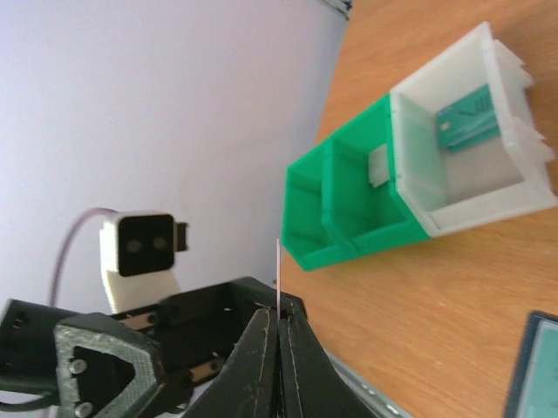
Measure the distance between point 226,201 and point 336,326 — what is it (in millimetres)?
342

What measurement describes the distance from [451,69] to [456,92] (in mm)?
40

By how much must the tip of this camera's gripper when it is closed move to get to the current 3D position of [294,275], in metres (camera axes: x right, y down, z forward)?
(0.033, 0.096, 0.547)

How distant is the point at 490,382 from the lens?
309mm

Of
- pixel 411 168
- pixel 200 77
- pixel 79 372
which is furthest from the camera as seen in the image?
pixel 200 77

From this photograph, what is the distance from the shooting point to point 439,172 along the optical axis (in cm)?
40.0

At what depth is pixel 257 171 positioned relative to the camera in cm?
73.9

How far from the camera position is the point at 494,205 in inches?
12.08

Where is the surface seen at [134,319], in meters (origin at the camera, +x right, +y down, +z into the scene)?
(-0.092, 0.073, 0.220)

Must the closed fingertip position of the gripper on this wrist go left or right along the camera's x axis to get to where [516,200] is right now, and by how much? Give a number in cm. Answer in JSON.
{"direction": "right", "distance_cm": 20.7}

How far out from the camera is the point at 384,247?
1.385ft

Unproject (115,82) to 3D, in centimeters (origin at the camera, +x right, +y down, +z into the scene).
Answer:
(-28.5, -22.0, 60.3)

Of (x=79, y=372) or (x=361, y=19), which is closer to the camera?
(x=79, y=372)

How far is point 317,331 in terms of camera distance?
54.1cm

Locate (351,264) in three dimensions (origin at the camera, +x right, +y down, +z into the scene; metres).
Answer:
(0.113, 0.087, 0.514)

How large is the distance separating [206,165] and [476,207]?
1.645 ft

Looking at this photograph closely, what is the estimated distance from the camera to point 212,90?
0.68m

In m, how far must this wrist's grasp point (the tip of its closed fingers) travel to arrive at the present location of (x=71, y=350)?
0.14

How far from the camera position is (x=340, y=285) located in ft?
1.72

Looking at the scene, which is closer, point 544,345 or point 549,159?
point 544,345

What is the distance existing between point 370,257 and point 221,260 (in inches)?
13.76

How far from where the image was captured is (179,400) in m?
0.21

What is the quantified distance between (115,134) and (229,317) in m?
0.48

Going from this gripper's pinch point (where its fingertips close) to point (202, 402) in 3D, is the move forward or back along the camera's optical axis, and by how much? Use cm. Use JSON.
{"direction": "back", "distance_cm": 4.3}

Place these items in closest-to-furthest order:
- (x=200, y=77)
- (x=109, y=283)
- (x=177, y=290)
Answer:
(x=109, y=283)
(x=177, y=290)
(x=200, y=77)

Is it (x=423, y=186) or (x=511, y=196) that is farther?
(x=423, y=186)

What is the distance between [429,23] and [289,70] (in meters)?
0.32
